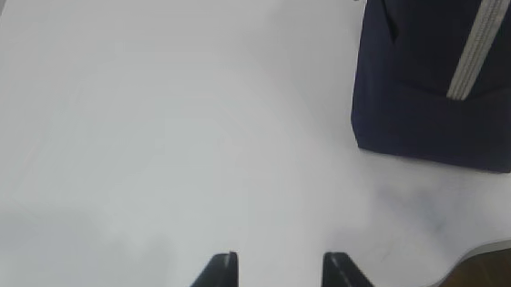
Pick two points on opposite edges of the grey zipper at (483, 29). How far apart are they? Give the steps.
Actual size ≈ 1.5 cm
Endpoints: (473, 26), (495, 34)
Size in the image = √((495 - 473)² + (34 - 26)²) = 23 px
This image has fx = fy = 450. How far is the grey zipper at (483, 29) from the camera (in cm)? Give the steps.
Depth = focal length · actual size / size in the image = 450 · 1.5 / 23 = 29.3 cm
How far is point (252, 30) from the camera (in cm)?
55.3
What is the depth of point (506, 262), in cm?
46.1
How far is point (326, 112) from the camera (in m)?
0.463
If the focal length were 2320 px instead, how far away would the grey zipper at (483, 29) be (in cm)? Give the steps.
Depth = focal length · actual size / size in the image = 2320 · 1.5 / 23 = 151.3 cm
